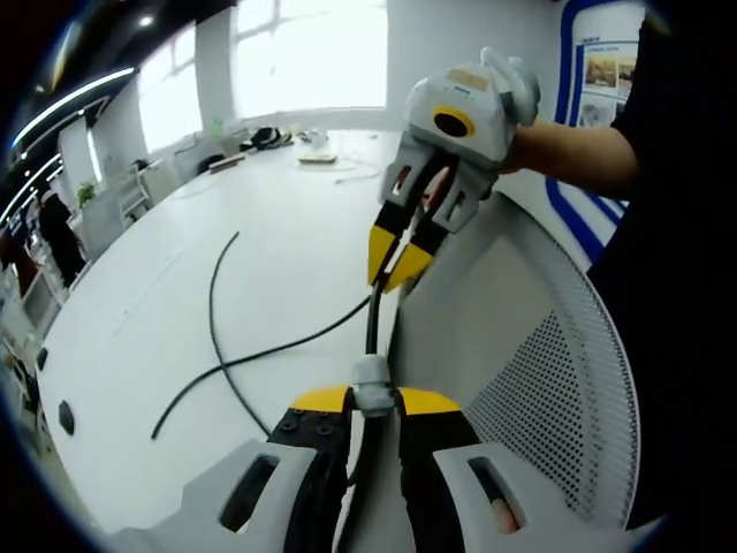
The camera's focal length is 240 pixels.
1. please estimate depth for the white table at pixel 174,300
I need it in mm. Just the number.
389
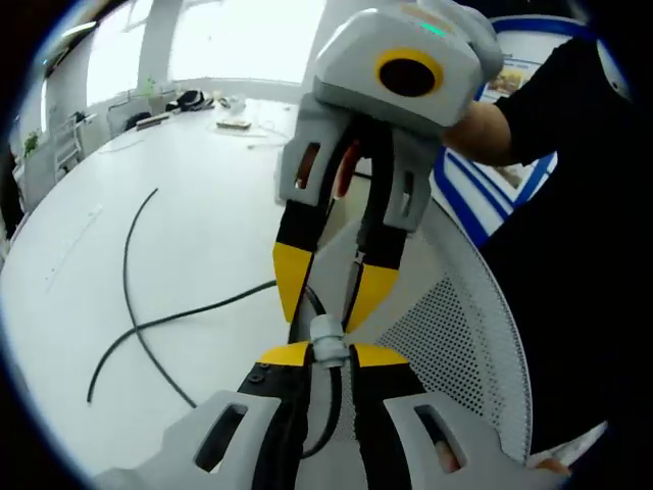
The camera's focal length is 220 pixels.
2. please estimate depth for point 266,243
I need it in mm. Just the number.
401
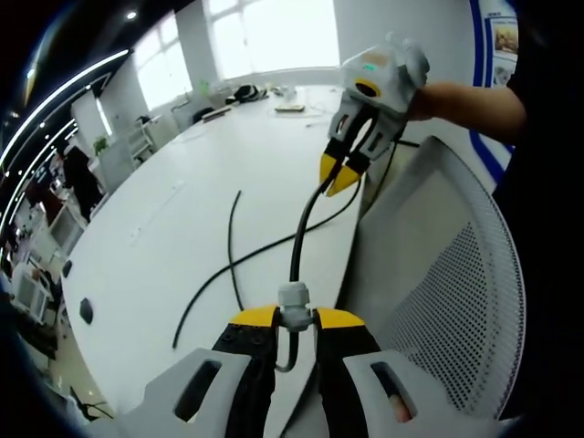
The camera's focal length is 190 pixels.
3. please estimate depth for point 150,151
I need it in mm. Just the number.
2440
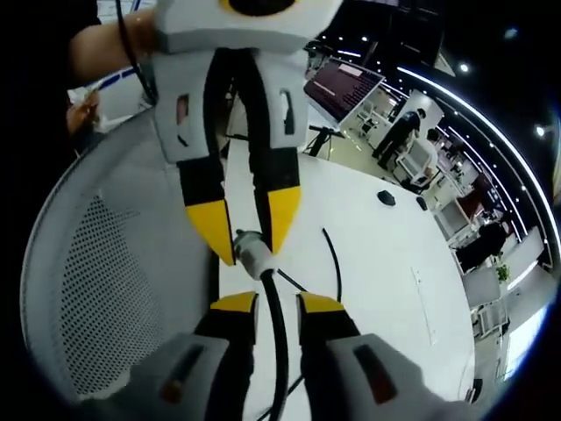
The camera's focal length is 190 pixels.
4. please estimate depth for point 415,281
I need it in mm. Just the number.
444
